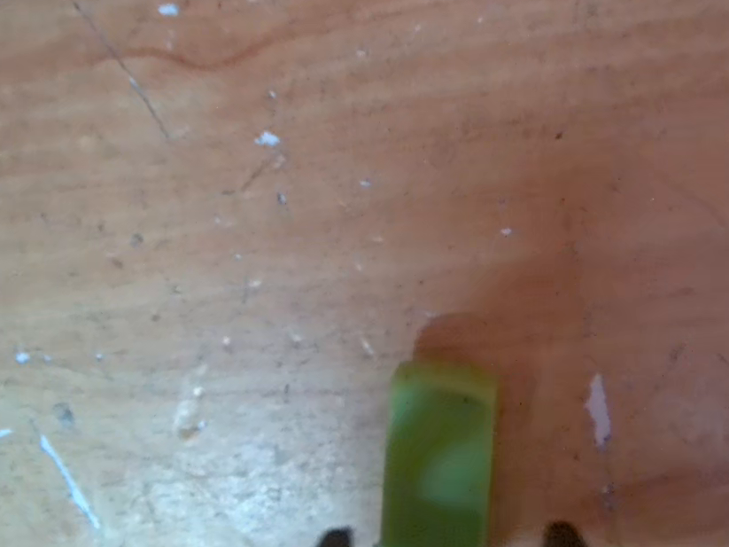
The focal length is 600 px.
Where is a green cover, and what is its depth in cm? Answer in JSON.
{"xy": [437, 486], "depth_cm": 10.4}
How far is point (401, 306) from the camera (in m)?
0.110
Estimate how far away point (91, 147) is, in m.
0.111
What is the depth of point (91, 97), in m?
0.109
